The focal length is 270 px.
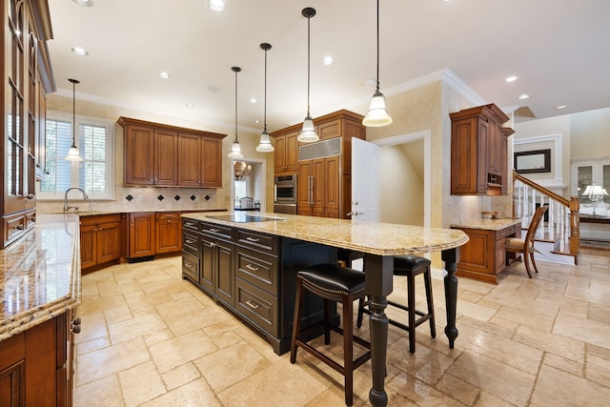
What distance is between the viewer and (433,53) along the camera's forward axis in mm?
3305

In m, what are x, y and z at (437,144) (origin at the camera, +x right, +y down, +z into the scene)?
(1.92, -0.86, 3.84)

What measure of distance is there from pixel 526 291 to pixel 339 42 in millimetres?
3787

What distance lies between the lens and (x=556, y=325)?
2436 millimetres

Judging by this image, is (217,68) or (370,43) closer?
(370,43)

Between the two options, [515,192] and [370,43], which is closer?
[370,43]

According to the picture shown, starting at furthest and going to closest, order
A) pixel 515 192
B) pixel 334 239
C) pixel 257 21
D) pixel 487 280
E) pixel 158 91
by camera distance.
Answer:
pixel 515 192
pixel 158 91
pixel 487 280
pixel 257 21
pixel 334 239

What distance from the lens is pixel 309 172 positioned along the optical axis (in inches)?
188

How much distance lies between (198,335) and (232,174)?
14.8 feet

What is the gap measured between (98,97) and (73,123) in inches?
23.9

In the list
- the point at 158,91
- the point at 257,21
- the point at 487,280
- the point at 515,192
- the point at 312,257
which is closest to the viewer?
the point at 312,257

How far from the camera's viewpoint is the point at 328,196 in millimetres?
4430

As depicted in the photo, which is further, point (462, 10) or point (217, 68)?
point (217, 68)

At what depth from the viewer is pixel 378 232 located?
6.30 feet

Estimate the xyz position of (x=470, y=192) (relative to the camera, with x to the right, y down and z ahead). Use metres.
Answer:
(2.38, -0.16, 3.81)

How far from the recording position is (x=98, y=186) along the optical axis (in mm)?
4734

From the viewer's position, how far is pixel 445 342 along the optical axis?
2152mm

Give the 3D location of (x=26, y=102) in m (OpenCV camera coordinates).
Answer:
(-1.75, -0.64, 1.67)

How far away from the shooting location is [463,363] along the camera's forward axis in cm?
188

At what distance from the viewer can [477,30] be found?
2.83 metres

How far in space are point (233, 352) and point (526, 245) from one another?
166 inches

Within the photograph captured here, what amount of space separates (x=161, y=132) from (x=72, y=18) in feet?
7.87

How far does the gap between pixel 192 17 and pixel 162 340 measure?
9.88ft
